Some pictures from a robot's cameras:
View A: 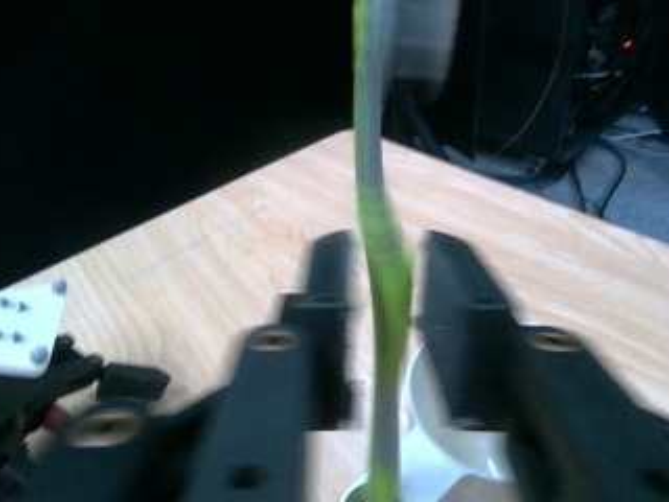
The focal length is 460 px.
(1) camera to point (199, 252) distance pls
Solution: 43.5 cm
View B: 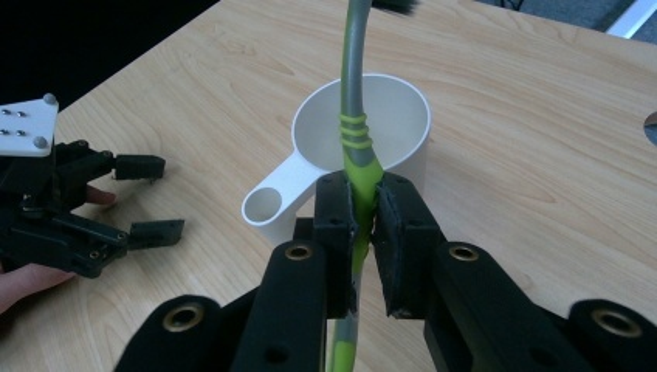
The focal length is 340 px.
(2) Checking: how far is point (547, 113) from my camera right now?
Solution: 27.5 cm
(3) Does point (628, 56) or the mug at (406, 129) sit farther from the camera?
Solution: point (628, 56)
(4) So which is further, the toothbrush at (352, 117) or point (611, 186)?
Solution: point (611, 186)
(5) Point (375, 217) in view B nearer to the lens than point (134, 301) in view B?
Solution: yes
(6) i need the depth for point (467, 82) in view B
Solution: 31.2 cm
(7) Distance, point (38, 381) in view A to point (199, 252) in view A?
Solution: 24.7 cm
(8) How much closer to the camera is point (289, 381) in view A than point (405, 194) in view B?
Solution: 2.9 cm
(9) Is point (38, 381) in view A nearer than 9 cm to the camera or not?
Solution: no
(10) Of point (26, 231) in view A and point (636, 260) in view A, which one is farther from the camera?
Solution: point (26, 231) in view A
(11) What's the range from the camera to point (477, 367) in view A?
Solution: 7.7 cm
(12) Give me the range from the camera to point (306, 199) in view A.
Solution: 48.6 cm
